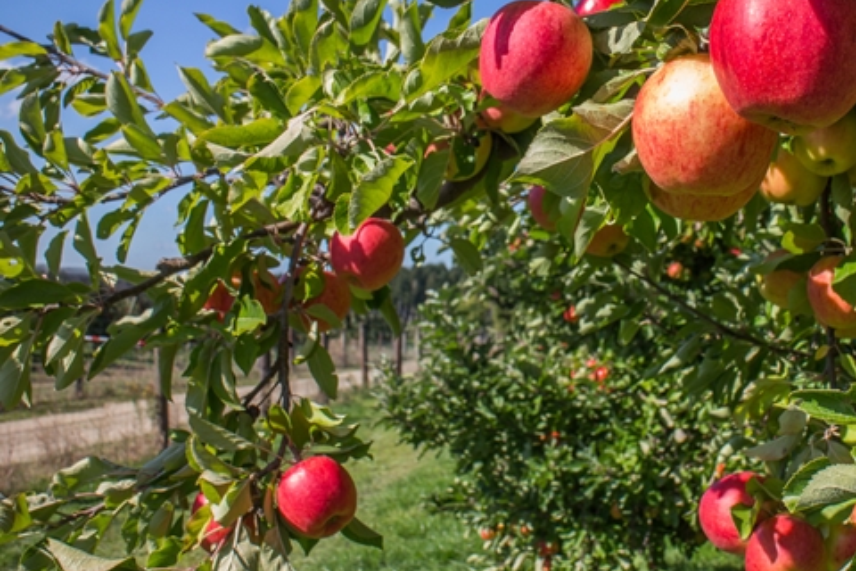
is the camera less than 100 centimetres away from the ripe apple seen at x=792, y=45 Yes
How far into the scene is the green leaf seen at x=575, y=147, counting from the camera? Around 59.7 centimetres.
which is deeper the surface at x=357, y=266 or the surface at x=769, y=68 Probably the surface at x=357, y=266.
